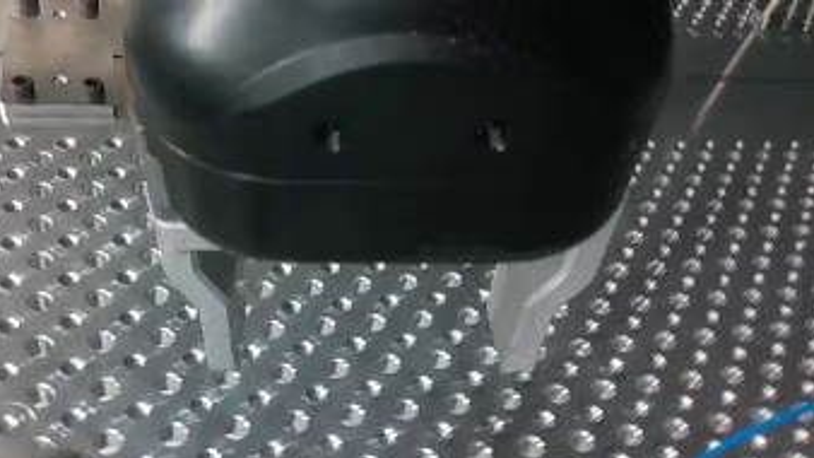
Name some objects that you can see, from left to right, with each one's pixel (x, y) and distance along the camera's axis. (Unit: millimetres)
- black bolt: [22, 87]; 324 mm
- metal mounting plate: [61, 49]; 356 mm
- black bolt: [95, 90]; 334 mm

